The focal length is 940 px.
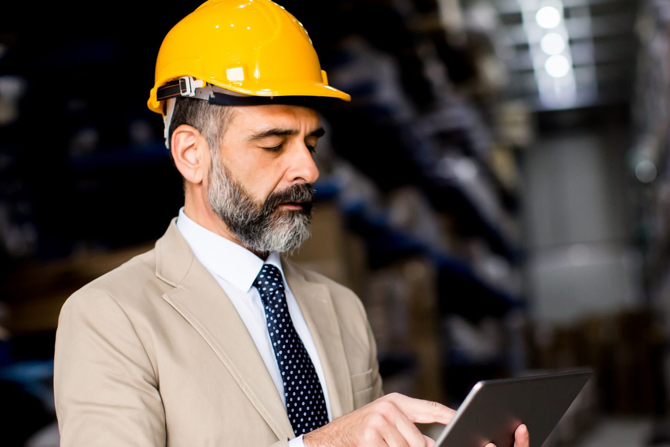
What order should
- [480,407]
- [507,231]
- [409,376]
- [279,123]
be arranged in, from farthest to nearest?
[507,231], [409,376], [279,123], [480,407]

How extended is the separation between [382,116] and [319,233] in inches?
66.4

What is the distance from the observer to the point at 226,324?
5.11 feet

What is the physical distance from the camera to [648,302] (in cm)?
1655

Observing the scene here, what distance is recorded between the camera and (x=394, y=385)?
5.90 metres

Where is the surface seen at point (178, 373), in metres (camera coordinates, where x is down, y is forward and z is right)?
(0.24, 1.48, -0.24)

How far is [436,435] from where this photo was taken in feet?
13.8

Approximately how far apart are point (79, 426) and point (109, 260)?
7.15 ft

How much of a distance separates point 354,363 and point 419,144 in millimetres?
5495

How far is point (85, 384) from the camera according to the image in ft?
4.69

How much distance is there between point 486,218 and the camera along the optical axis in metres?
11.1

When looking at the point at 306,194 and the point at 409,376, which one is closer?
the point at 306,194

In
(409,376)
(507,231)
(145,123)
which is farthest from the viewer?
(507,231)

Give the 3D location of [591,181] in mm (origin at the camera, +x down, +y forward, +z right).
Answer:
(-822, 18299, 5045)

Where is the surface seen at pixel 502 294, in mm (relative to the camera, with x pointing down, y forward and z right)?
(941, 12292, 2208)

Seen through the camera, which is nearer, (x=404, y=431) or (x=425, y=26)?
(x=404, y=431)

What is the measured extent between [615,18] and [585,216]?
5029 mm

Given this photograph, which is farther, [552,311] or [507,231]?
[552,311]

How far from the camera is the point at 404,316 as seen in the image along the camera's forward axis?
21.6ft

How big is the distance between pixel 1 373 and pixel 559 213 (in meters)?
15.9

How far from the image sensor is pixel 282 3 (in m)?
5.15

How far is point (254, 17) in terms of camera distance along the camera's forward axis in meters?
1.64

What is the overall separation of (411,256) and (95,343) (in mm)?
5953
